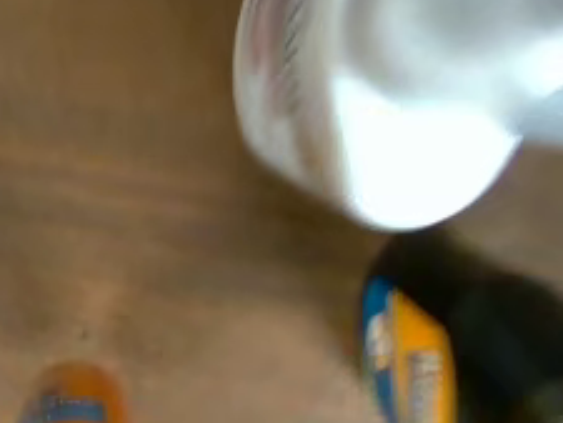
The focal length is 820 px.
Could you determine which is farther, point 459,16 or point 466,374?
point 466,374

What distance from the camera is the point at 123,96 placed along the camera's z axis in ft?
0.695

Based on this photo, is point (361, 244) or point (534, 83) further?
point (361, 244)

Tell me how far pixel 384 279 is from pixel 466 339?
5.2 cm

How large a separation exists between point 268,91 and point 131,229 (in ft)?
0.238

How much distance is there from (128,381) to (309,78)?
0.127 metres

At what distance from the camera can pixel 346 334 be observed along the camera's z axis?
0.765ft

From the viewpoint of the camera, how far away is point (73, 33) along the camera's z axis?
0.679 ft

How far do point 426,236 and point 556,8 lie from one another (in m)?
0.156

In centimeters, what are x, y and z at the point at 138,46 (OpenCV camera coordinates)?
(-3.7, -4.3, 21.1)

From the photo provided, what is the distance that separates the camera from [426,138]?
123 millimetres

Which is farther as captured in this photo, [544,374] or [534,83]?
[544,374]

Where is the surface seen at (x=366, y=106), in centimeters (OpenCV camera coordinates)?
(1.1, -1.5, 12.1)

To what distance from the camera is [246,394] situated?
0.231 m

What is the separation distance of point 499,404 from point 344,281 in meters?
0.076

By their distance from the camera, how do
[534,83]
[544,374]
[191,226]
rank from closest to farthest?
[534,83] < [544,374] < [191,226]

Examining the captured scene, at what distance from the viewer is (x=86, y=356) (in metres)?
0.221

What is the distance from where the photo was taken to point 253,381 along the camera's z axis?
23.1 centimetres

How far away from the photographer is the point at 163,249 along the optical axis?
8.68 inches

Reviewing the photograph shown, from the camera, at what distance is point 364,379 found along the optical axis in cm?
23.6

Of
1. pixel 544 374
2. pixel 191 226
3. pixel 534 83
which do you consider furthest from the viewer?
pixel 191 226

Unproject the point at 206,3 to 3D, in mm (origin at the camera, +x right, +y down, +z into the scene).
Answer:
(-20, -54, 212)
